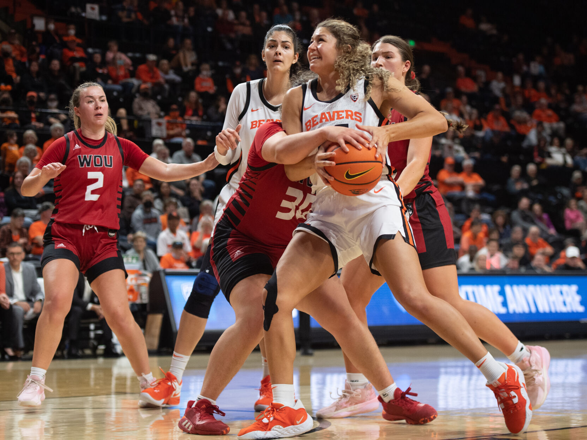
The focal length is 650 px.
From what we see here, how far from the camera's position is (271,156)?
314cm

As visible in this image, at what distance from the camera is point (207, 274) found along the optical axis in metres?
4.23

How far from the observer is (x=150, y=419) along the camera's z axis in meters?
3.70

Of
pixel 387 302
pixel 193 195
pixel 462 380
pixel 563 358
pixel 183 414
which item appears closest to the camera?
pixel 183 414

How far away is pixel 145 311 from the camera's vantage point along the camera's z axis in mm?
8883

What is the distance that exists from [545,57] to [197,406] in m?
20.1

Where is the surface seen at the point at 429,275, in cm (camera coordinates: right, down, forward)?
(76, 31, 367)

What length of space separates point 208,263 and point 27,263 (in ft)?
15.9

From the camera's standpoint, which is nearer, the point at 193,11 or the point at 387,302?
the point at 387,302

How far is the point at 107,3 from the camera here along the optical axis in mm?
14422

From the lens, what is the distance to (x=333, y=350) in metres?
8.97

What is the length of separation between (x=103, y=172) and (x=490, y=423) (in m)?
2.85

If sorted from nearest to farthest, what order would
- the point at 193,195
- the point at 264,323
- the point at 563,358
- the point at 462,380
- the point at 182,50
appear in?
the point at 264,323 < the point at 462,380 < the point at 563,358 < the point at 193,195 < the point at 182,50

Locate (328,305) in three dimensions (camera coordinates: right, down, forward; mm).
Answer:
(184, 443, 3395)

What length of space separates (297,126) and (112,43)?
11.3 m

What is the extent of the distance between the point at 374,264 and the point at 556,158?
1473cm

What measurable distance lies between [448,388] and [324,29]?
3.01m

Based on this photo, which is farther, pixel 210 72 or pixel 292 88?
pixel 210 72

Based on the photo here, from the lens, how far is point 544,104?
1814 centimetres

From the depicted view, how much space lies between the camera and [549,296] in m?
10.1

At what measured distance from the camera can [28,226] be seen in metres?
9.74

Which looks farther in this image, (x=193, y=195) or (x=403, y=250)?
(x=193, y=195)

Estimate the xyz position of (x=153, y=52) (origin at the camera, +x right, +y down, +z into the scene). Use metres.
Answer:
(-3.13, -3.72, 14.53)
